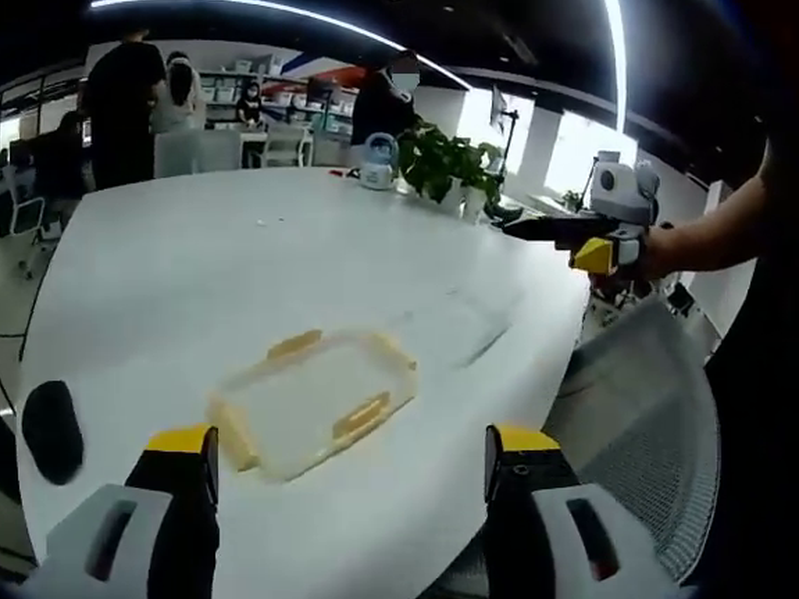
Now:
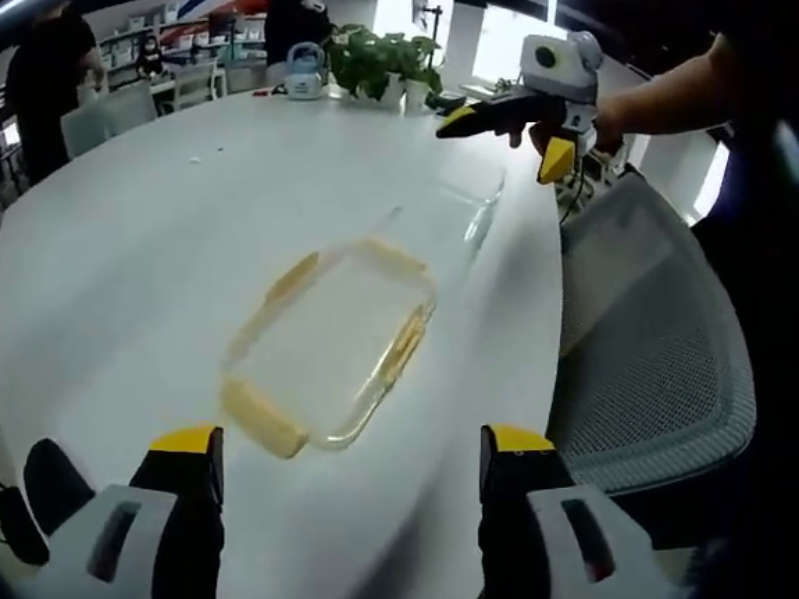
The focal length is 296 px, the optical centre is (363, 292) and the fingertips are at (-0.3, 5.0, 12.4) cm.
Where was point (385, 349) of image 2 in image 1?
[340, 416]
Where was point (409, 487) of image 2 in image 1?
[344, 528]
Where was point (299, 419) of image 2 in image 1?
[256, 444]
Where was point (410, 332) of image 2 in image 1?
[368, 412]
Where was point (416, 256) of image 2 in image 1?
[410, 355]
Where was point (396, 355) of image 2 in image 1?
[349, 424]
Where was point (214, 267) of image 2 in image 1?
[241, 316]
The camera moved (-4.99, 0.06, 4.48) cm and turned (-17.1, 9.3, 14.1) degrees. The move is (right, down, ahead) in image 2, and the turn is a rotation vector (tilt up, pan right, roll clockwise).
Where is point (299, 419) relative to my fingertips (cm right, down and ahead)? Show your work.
In image 1: (256, 444)
Lens distortion: too large to triangulate
Depth by eye: about 17.0 cm
Right of the camera: about -4.0 cm
Down from the camera: about 7.9 cm
Offset = (right, down, depth) - fingertips = (-4.0, 7.9, 17.0) - (-0.3, 5.0, 12.4) = (-3.7, 2.9, 4.6) cm
Between the fingers? no
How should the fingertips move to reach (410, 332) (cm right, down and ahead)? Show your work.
In image 1: (368, 412)
Lens distortion: small
Without the rotation = (368, 412) rotated by (17.1, -9.3, -14.1) degrees = (338, 320)
Parallax in x = 338 - 410 = -72 px
Pixels from centre = 338 - 363 = -25 px
Depth = (focal length * move right - pixels from centre * move ahead) / parallax = (296 * (-4.99) - (-25) * 4.48) / (-72) = (-1477.04 - (-112)) / (-72) = -1365.04 / (-72) = 19.0 cm
Right of the camera: about 3.1 cm
Down from the camera: about 2.7 cm
Offset = (right, down, depth) - fingertips = (3.1, 2.7, 19.0) - (-0.3, 5.0, 12.4) = (3.4, -2.3, 6.6) cm
Between the fingers? no
